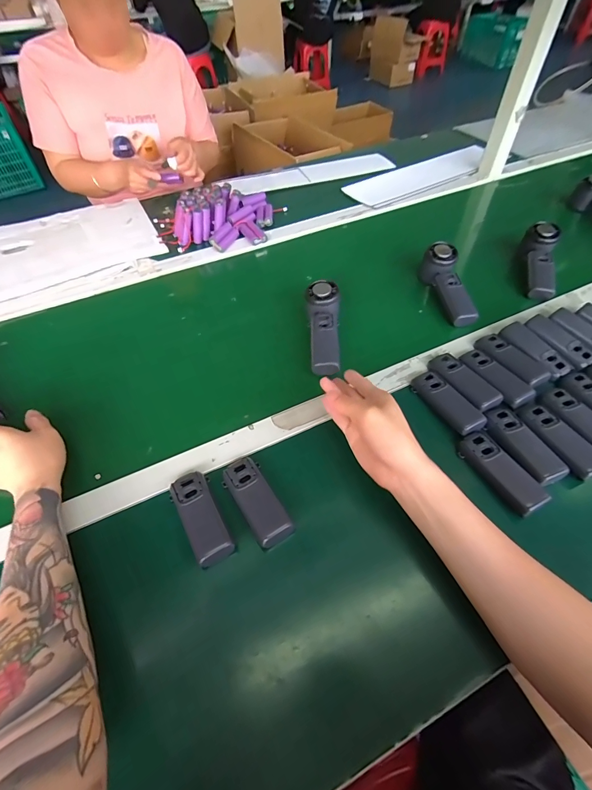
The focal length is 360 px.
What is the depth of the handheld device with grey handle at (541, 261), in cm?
64.7
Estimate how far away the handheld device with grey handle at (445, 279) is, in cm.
62.0
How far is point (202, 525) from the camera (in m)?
0.391
